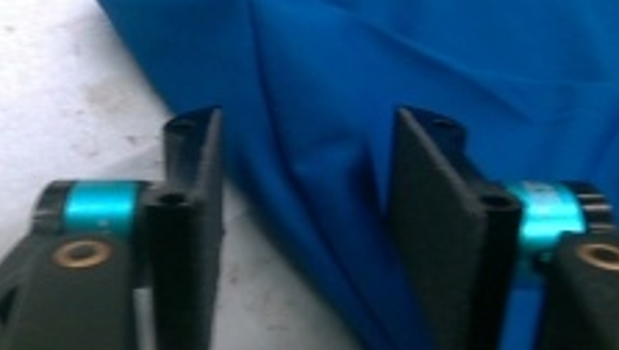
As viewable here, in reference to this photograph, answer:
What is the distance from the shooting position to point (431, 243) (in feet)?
0.279

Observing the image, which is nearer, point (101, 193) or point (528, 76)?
point (101, 193)

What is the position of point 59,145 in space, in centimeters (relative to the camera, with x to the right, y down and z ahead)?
(-4.6, -0.5, 10.7)

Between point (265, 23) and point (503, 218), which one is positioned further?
point (265, 23)

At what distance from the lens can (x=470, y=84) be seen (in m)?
0.129

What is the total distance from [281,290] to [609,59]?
10.9 centimetres

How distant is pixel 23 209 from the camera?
10.0 cm

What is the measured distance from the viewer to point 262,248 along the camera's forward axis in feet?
0.344

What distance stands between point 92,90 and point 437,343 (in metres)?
0.078

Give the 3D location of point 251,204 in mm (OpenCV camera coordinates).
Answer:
(-10, 5, 104)

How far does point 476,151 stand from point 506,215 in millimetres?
51

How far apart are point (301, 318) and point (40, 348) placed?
60 mm

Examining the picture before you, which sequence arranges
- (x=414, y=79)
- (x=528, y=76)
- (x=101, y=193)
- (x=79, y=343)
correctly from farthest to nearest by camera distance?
(x=528, y=76) → (x=414, y=79) → (x=101, y=193) → (x=79, y=343)

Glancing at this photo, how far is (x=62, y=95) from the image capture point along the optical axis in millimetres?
112

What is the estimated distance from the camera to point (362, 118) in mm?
105

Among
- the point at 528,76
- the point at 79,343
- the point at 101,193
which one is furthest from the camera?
the point at 528,76

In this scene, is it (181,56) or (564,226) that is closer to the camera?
(564,226)

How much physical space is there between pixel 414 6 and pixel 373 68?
0.039m

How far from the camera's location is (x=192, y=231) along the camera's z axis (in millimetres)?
71

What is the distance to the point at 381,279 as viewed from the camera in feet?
0.322

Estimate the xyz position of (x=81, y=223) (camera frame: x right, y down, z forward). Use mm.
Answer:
(-30, 6, 76)

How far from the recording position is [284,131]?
0.326ft
